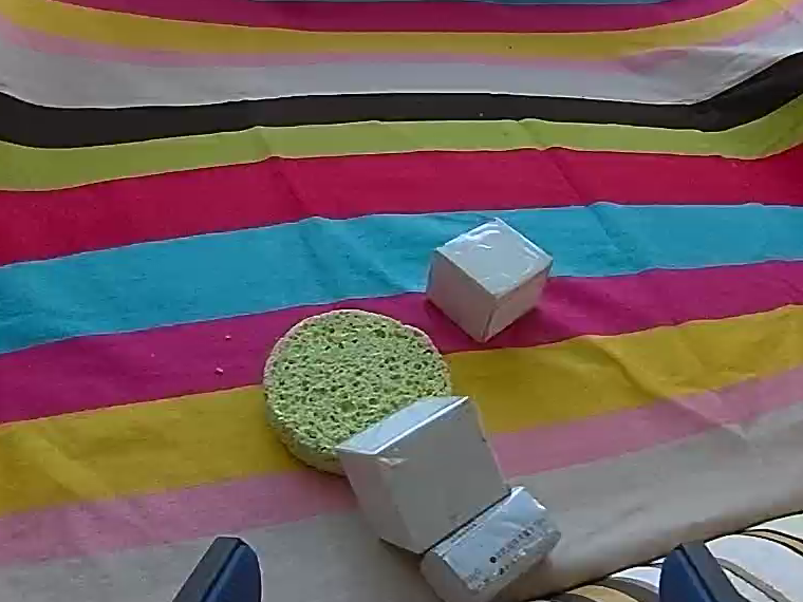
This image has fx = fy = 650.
Of the two ends of the x-interval covering the round green sponge at x=336, y=388 and the flat silver packet at x=495, y=557, which, right or left, is set by the flat silver packet at x=495, y=557?
Right.
If you scatter-plot the objects' pixel coordinates on matplotlib's default y-up axes without inverting them, which of the round green sponge at x=336, y=388 or the flat silver packet at x=495, y=557 is plotted lower?
The round green sponge.
If someone accidentally deleted half the image and the part of the striped cloth at x=151, y=234 vanished, which half went, right or left?
Left.
